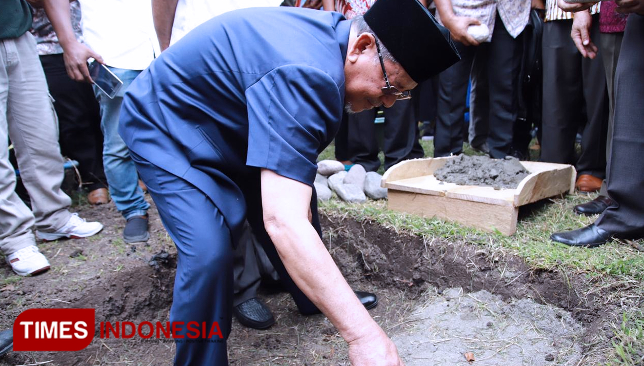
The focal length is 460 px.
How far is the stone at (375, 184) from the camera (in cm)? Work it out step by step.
Edge pixels: (375, 172), (375, 200)
Real size ~ 20.7 cm
Size in pixels = 200 - 172 = 28 px
Depth = focal length * real size / size in pixels = 460 * 20.7 / 28 = 340.1 cm
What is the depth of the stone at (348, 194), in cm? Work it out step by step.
Edge pixels: (335, 191), (365, 194)
Real size ~ 22.3 cm
Size in pixels = sqrt((365 - 335)**2 + (194 - 191)**2) = 30 px
Depth = focal length * real size / size in pixels = 460 * 22.3 / 30 = 341.9 cm
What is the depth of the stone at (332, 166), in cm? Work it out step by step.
Edge pixels: (317, 167), (344, 169)
Real size ~ 22.9 cm
Size in pixels = sqrt((344 - 317)**2 + (169 - 167)**2) = 27 px
Depth = focal length * real size / size in pixels = 460 * 22.9 / 27 = 390.1 cm
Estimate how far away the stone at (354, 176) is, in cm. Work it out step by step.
Edge pixels: (359, 164), (352, 184)
Real size ~ 16.3 cm
Size in pixels = sqrt((359 - 352)**2 + (184 - 164)**2) = 21 px
Depth = focal length * real size / size in pixels = 460 * 16.3 / 21 = 357.0 cm
